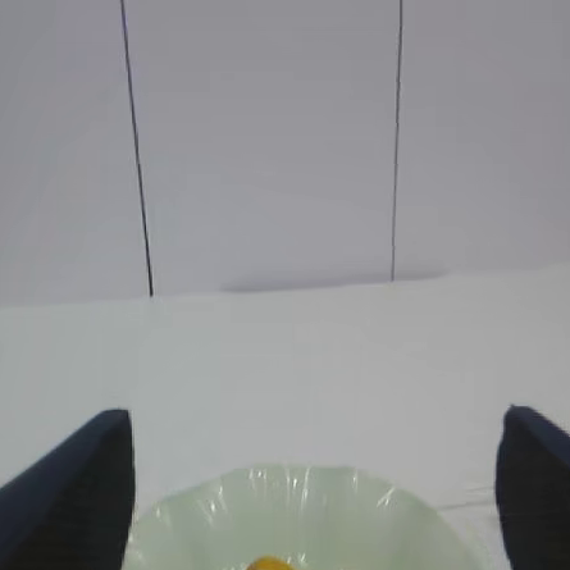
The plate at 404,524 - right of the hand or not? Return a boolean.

True

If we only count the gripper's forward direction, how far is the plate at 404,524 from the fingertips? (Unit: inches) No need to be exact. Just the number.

9

